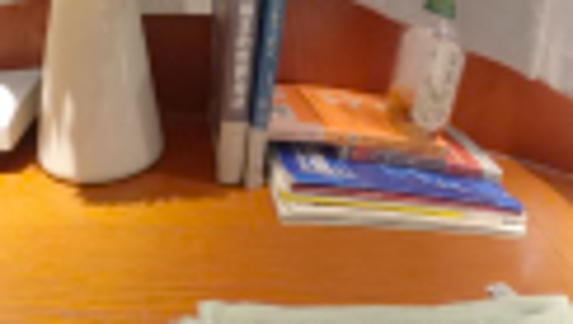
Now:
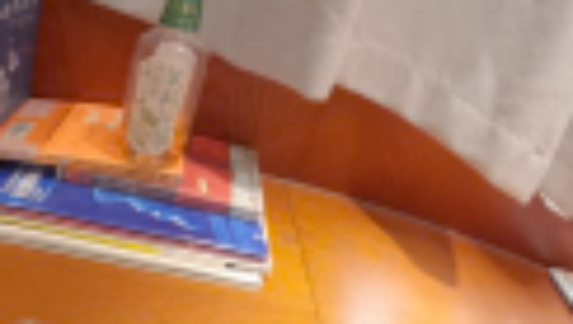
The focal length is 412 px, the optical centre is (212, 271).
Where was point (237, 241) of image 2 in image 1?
[496, 200]
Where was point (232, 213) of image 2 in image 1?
[484, 176]
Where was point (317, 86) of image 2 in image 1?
[533, 69]
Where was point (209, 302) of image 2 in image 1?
[508, 252]
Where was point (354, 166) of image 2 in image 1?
[512, 129]
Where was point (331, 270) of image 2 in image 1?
[542, 216]
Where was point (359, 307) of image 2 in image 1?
[570, 242]
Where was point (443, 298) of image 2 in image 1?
out of view
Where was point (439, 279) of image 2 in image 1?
out of view
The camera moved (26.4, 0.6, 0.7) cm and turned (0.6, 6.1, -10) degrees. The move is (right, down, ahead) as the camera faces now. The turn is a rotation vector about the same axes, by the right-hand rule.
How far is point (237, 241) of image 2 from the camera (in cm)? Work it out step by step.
In image 1: (496, 200)
Lens distortion: too large to triangulate
Depth by eye ≈ 39.3 cm
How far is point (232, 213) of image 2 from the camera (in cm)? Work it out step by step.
In image 1: (484, 176)
Lens distortion: too large to triangulate
Depth by eye ≈ 41.5 cm
